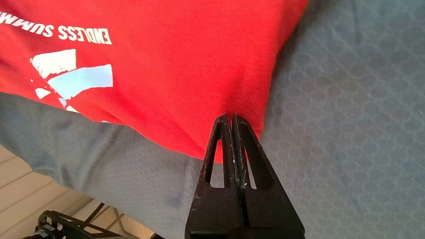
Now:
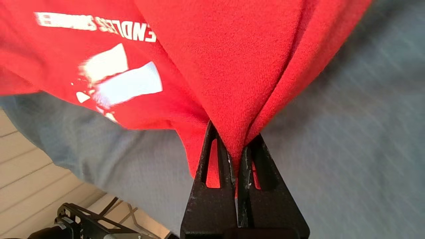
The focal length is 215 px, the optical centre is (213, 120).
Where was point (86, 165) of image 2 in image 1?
[65, 170]
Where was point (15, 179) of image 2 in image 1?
out of view
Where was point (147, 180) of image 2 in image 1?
[123, 180]
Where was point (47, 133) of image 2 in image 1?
[25, 139]
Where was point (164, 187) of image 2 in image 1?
[138, 185]
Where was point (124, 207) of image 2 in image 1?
[111, 213]
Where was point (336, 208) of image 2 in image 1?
hidden
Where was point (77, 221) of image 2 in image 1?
[59, 228]
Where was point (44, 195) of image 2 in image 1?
[26, 204]
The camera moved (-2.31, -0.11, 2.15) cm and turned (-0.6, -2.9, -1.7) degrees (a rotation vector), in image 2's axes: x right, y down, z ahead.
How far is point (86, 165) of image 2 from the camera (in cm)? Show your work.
Same point in image 1: (65, 170)
Lens distortion: small
With the camera's turn undone = (65, 170) rotated by (0.6, 2.9, 1.7) degrees = (79, 162)
Disparity in x = 79 − 86 = -7 px, too small to triangulate
Estimated depth ≈ 30.9 cm
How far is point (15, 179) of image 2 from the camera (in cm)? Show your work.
Same point in image 1: out of view, so can't triangulate
Estimated depth ≈ 104.3 cm
